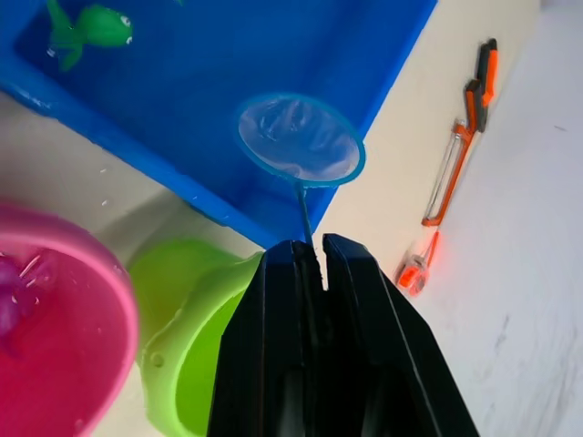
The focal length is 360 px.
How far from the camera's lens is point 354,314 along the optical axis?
6.4cm

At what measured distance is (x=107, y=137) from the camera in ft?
0.422

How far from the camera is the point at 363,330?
0.061 meters

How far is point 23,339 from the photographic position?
173mm

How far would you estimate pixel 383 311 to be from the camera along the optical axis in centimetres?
6.5

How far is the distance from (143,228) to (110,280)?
102 millimetres

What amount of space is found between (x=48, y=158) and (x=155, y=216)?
2.78 inches

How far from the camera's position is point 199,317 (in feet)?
0.572

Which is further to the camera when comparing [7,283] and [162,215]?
[162,215]

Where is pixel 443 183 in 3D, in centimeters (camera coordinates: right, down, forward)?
(23.9, -5.0, 56.0)

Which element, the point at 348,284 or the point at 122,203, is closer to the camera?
the point at 348,284

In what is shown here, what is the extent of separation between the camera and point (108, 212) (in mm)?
211

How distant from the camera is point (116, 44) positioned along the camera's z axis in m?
0.172

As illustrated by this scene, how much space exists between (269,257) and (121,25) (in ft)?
0.506

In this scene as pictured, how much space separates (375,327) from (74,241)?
0.110 meters

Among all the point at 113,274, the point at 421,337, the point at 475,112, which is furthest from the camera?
the point at 475,112

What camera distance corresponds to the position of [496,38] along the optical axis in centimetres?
56.8

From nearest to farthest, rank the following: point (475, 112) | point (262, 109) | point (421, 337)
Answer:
1. point (421, 337)
2. point (262, 109)
3. point (475, 112)

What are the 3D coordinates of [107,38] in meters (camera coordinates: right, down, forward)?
(-0.087, -0.083, 0.166)

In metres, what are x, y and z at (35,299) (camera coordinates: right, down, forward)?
(-0.133, 0.044, 0.182)

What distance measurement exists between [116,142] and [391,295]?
0.378 feet

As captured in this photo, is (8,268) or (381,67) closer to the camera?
(8,268)

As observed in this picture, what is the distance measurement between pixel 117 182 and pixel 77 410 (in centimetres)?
12.0
